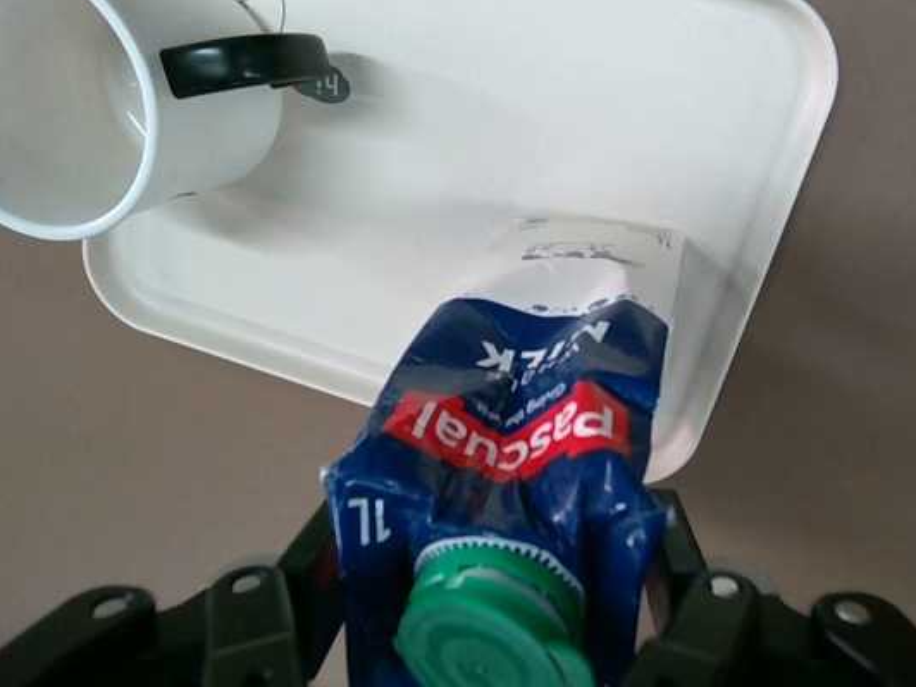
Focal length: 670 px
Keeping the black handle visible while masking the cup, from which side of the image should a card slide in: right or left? left
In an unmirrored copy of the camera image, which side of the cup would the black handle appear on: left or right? right
